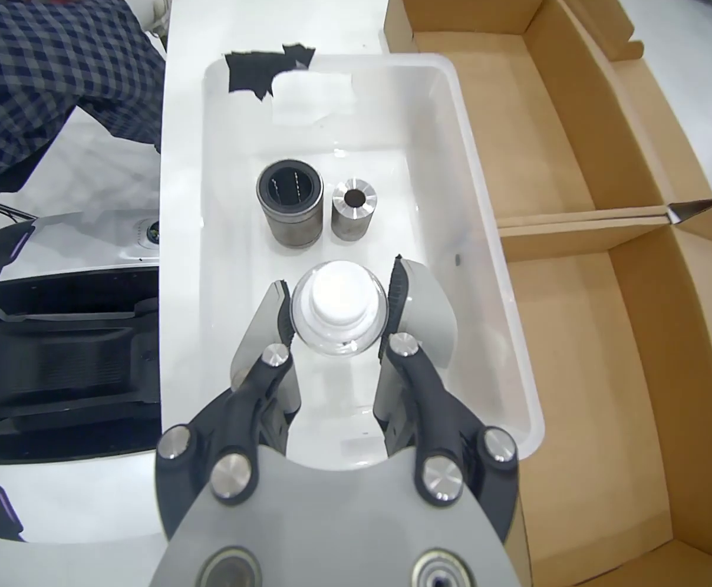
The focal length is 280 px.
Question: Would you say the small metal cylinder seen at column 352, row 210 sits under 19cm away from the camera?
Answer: No

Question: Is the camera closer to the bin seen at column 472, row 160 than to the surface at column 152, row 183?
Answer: Yes

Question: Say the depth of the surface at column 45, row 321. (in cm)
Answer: Roughly 49.7cm

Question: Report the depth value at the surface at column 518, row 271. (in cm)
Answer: Roughly 28.6cm

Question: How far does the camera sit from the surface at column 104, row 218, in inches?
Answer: Roughly 19.2in

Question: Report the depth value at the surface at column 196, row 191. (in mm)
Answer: Roughly 277mm

